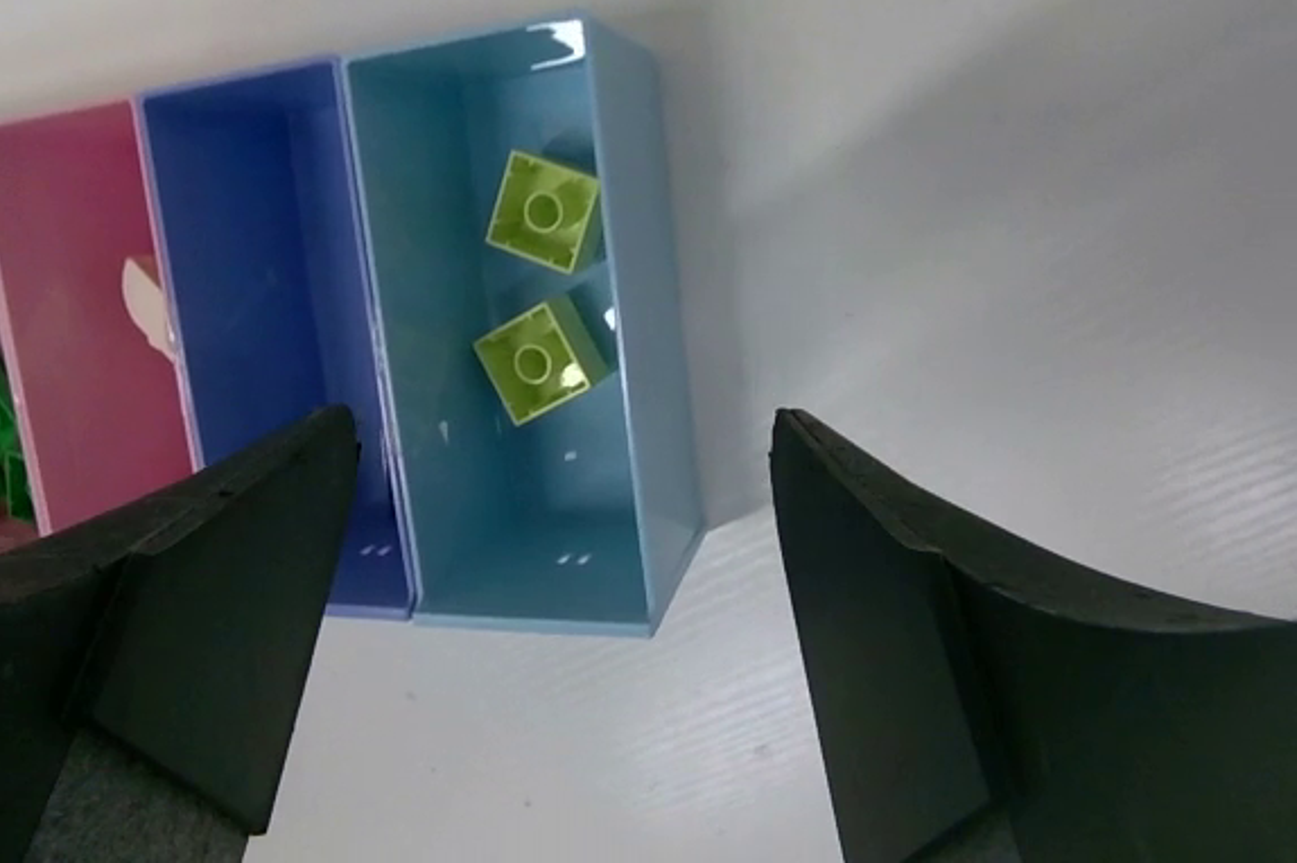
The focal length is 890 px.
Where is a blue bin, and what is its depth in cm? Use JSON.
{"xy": [561, 522], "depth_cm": 31.9}
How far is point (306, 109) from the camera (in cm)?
32.6
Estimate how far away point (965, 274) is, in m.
0.270
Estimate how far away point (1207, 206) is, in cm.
24.7
